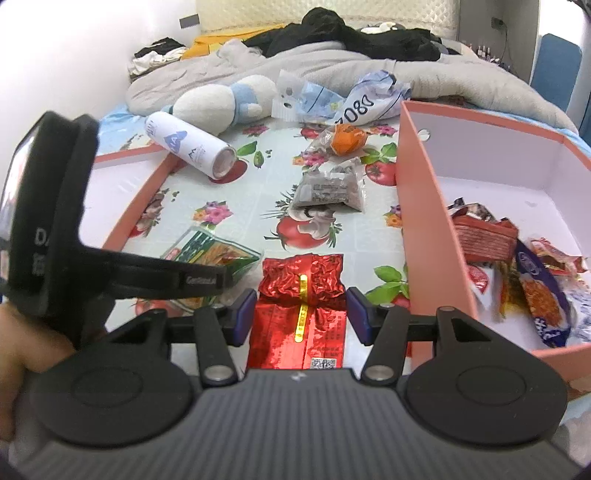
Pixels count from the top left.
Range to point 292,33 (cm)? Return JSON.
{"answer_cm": 80.5}
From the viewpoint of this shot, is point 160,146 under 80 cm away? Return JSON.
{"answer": true}
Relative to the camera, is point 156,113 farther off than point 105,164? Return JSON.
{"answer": false}
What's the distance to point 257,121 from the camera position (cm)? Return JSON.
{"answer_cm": 56.1}
